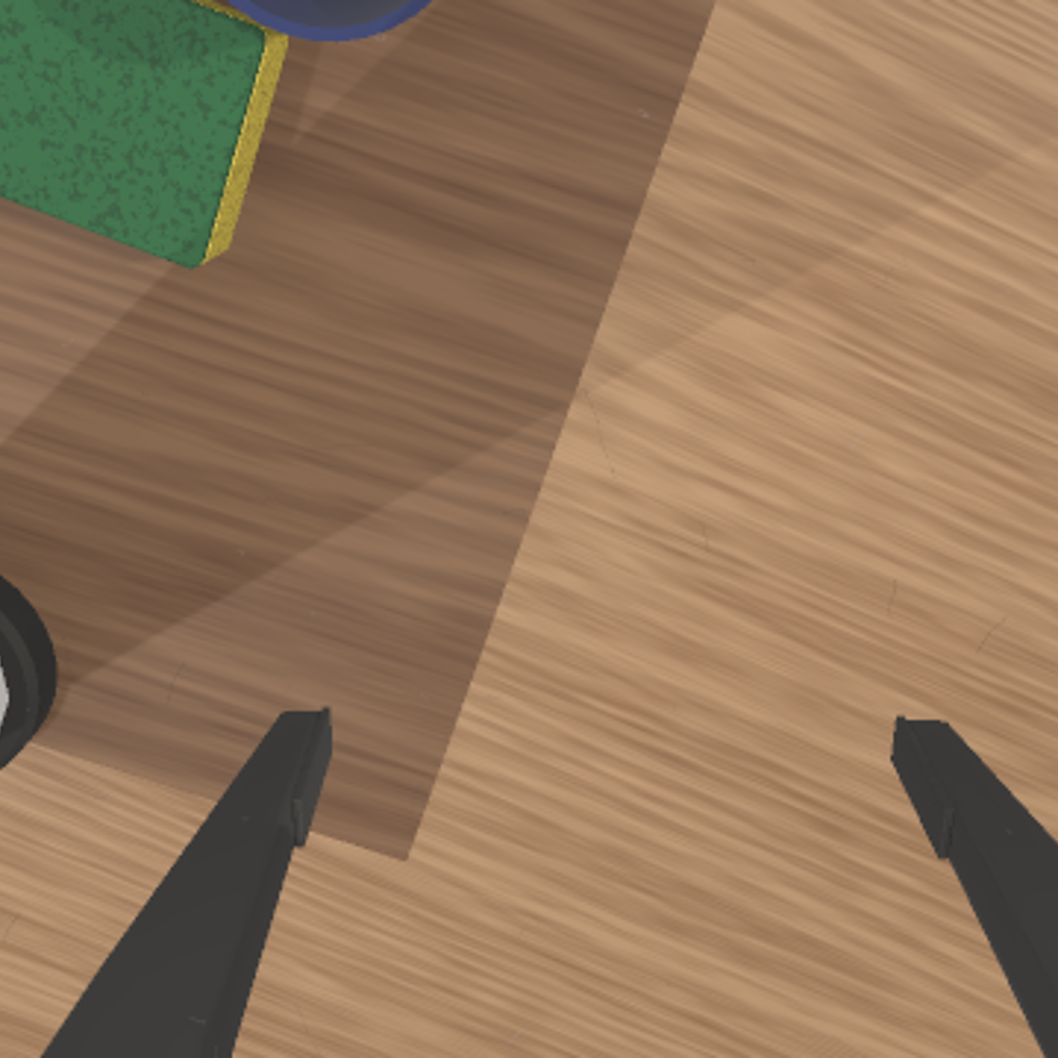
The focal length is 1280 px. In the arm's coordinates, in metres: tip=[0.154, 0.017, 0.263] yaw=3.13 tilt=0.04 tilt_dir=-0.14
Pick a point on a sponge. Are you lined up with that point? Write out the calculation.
Sponge: at (77, 107)
Going straight down, the gripper lands at: (599, 329)
Gap right in the image ≈ -0.154 m
Gap up in the image ≈ 0.071 m
Image right, in the arm's axes = (cos(yaw), sin(yaw)) = (cos(3.13), sin(3.13)) = (-1.000, 0.012)
Image up, in the arm's axes = (-sin(yaw), cos(yaw)) = (-0.012, -1.000)
Move = gap right × image right + gap up × image up = -0.154 × (-1.000, 0.012) + 0.071 × (-0.012, -1.000) = (0.153, -0.073) m
New position = tip + move = (0.154, 0.017) + (0.153, -0.073) = (0.307, -0.056) m
Distance to move = √(0.153² + (-0.073)²) = 0.170 m
Lined up (within 0.02 m)? 0.170 ≥ 0.02, so no
